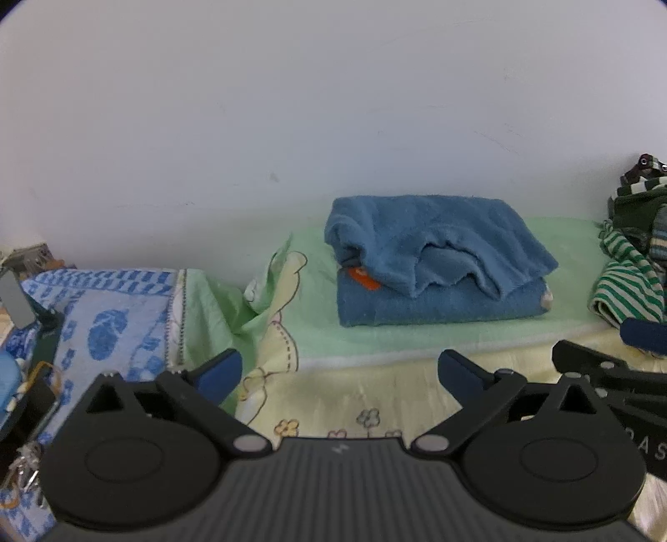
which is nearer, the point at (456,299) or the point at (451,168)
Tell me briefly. The point at (456,299) is closest.
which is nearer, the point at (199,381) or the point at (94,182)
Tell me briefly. The point at (199,381) is closest.
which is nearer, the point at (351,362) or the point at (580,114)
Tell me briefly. The point at (351,362) is closest.
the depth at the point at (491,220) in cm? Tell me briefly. The camera is 32.3 centimetres from the point at (491,220).
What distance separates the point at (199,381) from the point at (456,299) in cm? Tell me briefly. My estimate is 22.7 centimetres.
